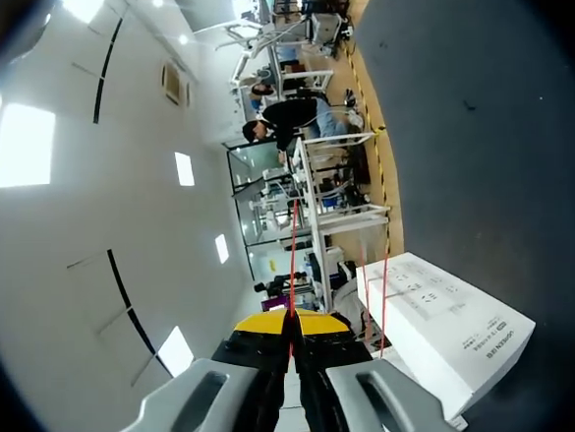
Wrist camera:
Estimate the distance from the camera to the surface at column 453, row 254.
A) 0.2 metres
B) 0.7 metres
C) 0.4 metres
A
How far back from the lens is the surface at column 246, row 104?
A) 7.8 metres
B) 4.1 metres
B
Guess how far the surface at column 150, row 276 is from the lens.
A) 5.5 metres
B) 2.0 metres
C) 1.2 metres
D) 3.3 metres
B
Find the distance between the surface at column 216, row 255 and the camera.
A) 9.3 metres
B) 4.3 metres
B
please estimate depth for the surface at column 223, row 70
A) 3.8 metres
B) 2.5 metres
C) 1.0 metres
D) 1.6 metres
A
